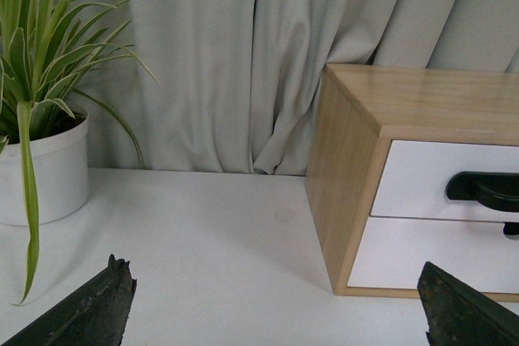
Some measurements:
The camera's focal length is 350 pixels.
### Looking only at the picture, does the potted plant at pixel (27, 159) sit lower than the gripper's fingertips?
No.

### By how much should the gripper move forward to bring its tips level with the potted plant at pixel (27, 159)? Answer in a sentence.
Ignoring sideways offset, the potted plant at pixel (27, 159) is ahead of the fingertips along the gripper's axis by 25.9 cm.

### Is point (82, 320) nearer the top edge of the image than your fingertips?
No.

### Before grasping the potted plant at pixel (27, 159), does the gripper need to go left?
yes

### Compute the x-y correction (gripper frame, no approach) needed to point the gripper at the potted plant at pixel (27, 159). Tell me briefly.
You'd move 23.1 cm to the left and 6.9 cm down.

